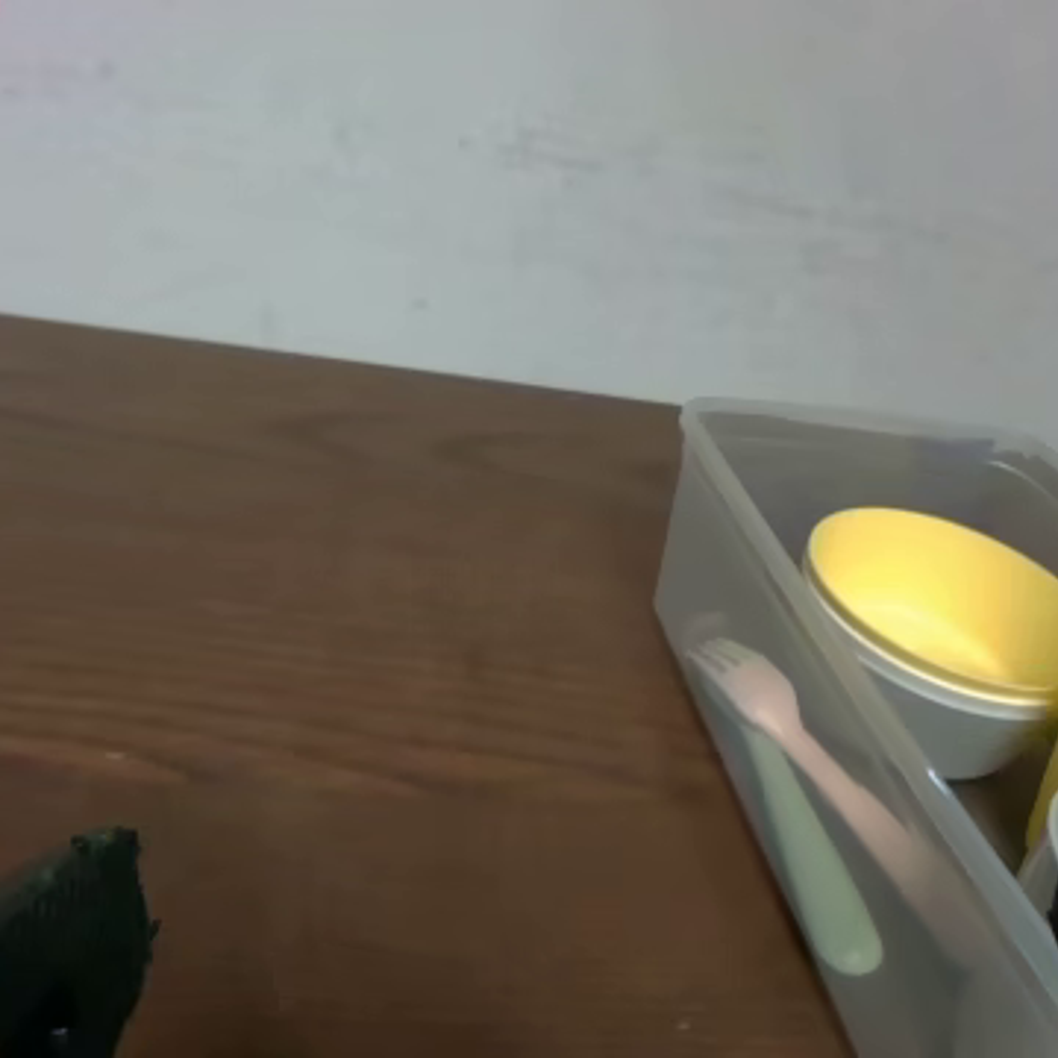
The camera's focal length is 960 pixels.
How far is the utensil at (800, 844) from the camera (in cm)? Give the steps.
Physical size ≈ 10.5 cm
Edges: (729, 687), (859, 973)
Size in the image = √((859 − 729)² + (973 − 687)²) = 314 px
Distance from the camera = focal length × physical size / size in the image = 960 × 10.5 / 314 = 32.1 cm
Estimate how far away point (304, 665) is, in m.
0.362
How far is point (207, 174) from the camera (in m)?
0.523
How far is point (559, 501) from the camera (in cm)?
50.5
